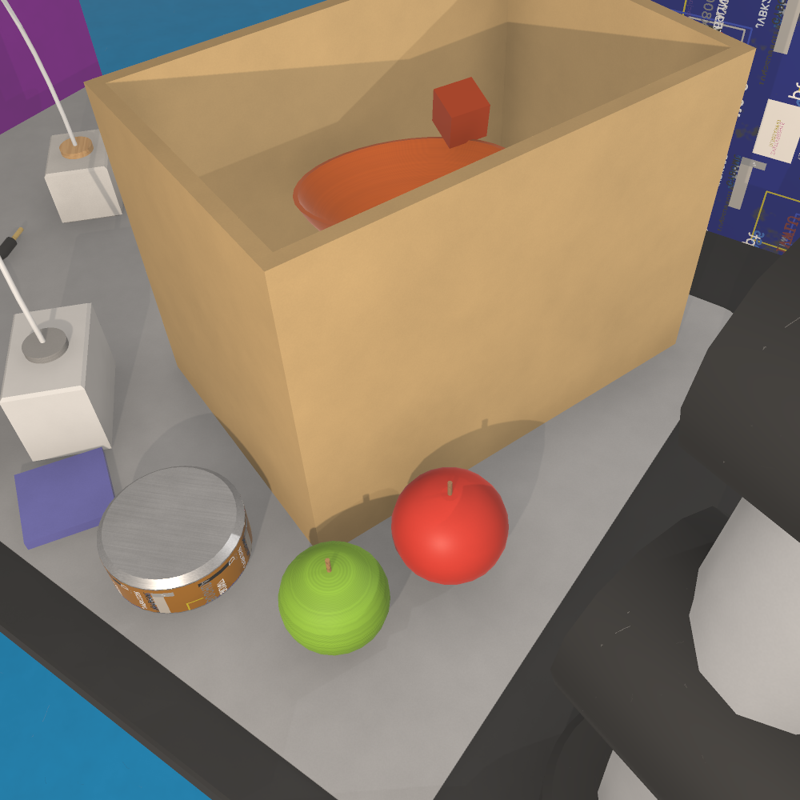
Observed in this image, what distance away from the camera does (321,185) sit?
1.811 feet

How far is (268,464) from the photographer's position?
0.523 m

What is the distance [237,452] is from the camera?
57.5cm

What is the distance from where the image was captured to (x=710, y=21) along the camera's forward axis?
0.776m

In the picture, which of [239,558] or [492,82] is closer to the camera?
[239,558]

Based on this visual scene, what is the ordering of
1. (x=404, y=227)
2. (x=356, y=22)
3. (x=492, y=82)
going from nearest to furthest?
(x=404, y=227) < (x=356, y=22) < (x=492, y=82)

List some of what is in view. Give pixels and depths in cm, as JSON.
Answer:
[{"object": "can", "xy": [175, 539], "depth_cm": 49.0}, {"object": "block", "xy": [460, 112], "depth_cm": 53.9}]

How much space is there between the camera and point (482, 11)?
586mm

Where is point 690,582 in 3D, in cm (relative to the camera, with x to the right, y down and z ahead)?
(9.3, 5.8, 27.8)

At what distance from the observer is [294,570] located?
456mm

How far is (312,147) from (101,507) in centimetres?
26.8

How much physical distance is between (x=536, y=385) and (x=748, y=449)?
32.6cm

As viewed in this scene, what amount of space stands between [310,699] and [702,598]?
0.259 meters

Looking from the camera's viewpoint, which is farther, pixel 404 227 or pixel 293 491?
pixel 293 491

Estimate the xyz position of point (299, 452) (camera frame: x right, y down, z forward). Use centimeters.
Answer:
(-5.1, 2.7, 44.5)

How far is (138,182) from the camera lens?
1.534ft

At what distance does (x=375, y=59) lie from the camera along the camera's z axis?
0.559 metres

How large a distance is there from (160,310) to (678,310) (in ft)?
1.157
